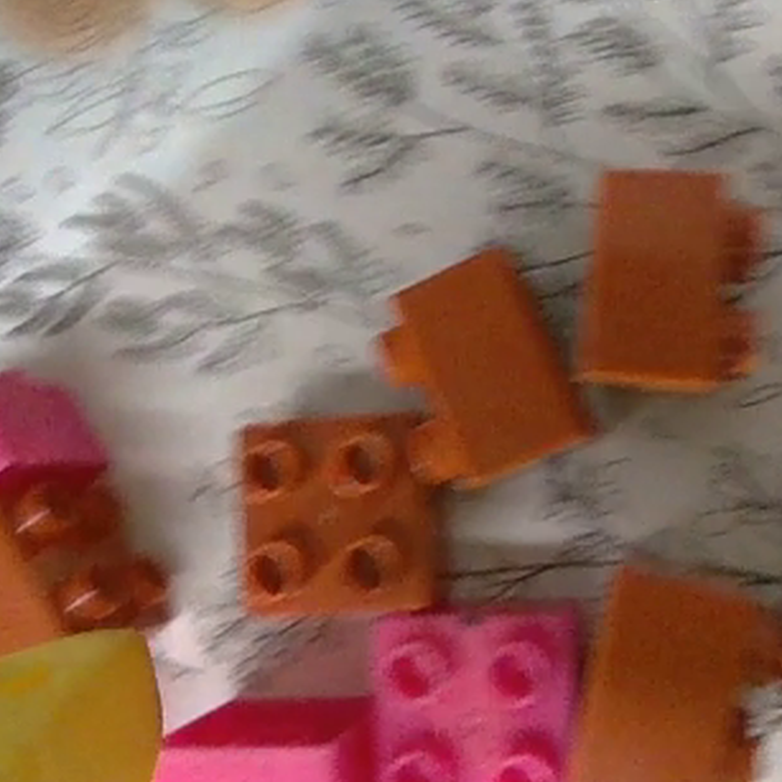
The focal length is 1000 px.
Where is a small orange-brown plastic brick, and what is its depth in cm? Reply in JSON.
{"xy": [472, 345], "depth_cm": 14.9}
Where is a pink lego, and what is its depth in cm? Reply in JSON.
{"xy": [472, 694], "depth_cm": 15.1}
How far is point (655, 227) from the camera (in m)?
0.145
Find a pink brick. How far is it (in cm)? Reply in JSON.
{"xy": [8, 429], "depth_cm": 16.8}
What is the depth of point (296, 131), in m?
0.194
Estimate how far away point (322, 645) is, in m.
0.178
